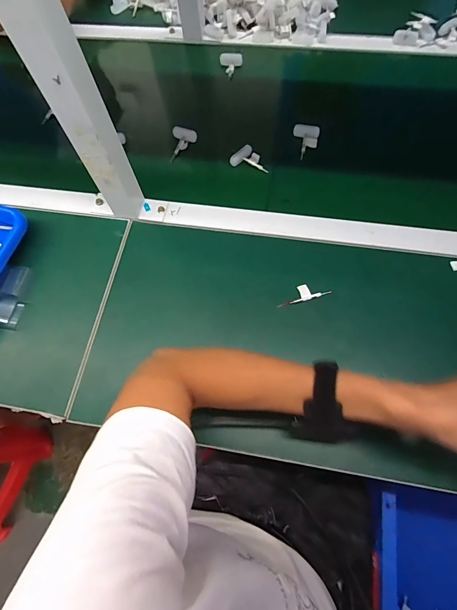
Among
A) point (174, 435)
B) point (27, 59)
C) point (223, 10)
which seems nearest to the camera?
point (174, 435)

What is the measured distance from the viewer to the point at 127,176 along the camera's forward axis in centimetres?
45.1

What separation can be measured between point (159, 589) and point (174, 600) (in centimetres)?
1.6

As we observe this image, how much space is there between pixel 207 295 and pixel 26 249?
0.269 metres

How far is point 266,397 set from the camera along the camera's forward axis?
12.42 inches

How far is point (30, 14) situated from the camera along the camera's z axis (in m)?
0.266

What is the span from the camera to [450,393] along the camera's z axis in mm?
277

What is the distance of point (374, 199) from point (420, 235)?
0.340 metres

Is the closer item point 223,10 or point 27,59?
point 27,59

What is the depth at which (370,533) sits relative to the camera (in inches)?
19.56

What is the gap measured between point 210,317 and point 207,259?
0.088 m

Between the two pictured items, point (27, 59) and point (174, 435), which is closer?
point (174, 435)

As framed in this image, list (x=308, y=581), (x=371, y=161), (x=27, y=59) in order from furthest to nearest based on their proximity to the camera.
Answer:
(x=371, y=161) > (x=308, y=581) > (x=27, y=59)

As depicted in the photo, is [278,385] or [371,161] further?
[371,161]

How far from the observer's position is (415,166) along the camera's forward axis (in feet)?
2.230

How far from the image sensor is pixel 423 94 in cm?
59.5

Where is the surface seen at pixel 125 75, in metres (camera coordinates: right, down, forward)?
(-0.454, -1.010, 1.458)

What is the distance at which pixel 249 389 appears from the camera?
0.315 metres

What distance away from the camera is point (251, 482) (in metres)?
0.485

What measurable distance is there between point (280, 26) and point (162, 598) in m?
0.805

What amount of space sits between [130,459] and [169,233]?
351 millimetres

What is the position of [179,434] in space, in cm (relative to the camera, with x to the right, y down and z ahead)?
(-3.6, 9.6, 24.6)

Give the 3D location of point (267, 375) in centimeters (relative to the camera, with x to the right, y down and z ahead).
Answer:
(3.7, 6.7, 31.3)
